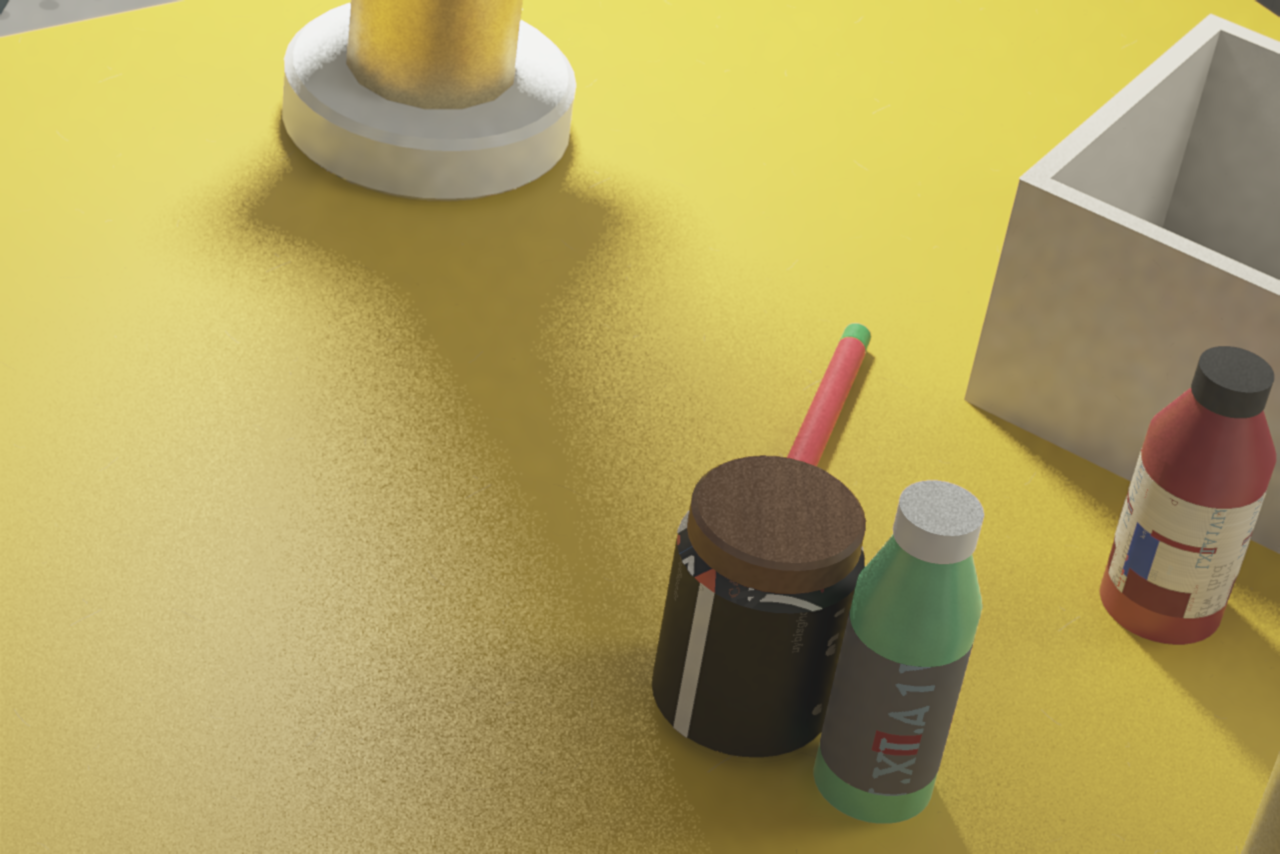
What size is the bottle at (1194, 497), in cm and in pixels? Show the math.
Physical size ≈ 13.0 cm
Edge pixels: (1147, 639), (1244, 349)
Apparent size = √((1244 − 1147)² + (639 − 349)²) = 306 px
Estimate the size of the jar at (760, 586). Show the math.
Physical size ≈ 11.4 cm
Edge pixels: (718, 751), (794, 459)
Apparent size = √((794 − 718)² + (751 − 459)²) = 302 px
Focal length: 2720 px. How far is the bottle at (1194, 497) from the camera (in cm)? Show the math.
Distance from the camera = focal length × physical size / apparent size = 2720 × 13.0 / 306 = 115.6 cm
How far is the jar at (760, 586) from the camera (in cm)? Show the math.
Distance from the camera = focal length × physical size / apparent size = 2720 × 11.4 / 302 = 102.7 cm
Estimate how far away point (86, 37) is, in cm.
138.3
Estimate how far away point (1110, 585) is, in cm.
112.3
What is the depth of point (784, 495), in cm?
100.3
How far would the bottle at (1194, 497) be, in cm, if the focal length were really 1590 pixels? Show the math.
Distance from the camera = focal length × physical size / apparent size = 1590 × 13.0 / 306 = 67.5 cm
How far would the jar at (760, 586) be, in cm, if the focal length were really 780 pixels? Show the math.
Distance from the camera = focal length × physical size / apparent size = 780 × 11.4 / 302 = 29.4 cm
